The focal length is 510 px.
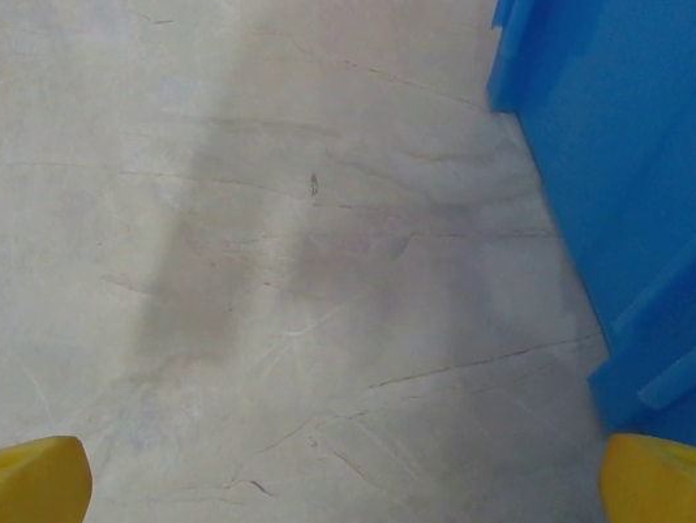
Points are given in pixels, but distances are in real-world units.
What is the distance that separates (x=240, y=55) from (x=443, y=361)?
174mm

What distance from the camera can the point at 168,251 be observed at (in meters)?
0.17

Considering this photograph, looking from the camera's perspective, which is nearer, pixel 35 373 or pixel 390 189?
pixel 35 373

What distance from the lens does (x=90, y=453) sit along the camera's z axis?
13.3 cm

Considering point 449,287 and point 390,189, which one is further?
point 390,189

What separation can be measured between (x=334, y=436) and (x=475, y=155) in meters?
0.13

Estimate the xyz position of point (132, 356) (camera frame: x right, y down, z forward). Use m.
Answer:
(-0.064, 0.028, 0.150)

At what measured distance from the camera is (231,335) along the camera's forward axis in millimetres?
155

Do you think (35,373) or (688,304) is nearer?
(688,304)

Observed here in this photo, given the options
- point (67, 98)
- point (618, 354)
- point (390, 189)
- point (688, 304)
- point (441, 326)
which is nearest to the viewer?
point (688, 304)

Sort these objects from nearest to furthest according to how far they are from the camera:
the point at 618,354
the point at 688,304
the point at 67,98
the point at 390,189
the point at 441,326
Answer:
the point at 688,304, the point at 618,354, the point at 441,326, the point at 390,189, the point at 67,98

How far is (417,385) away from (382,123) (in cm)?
11.6

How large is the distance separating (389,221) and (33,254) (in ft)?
0.40

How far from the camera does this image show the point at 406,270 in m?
0.17

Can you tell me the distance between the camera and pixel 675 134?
0.378 ft

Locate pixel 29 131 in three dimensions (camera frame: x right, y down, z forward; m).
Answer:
(-0.130, -0.053, 0.206)

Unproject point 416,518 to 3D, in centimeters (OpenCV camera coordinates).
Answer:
(1.7, 6.5, 12.7)

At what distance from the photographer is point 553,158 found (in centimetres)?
18.3

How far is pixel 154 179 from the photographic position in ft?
0.63

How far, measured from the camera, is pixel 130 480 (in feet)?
0.42

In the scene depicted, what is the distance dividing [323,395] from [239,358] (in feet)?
0.09

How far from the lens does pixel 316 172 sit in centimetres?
19.8

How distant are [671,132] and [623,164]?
21 mm
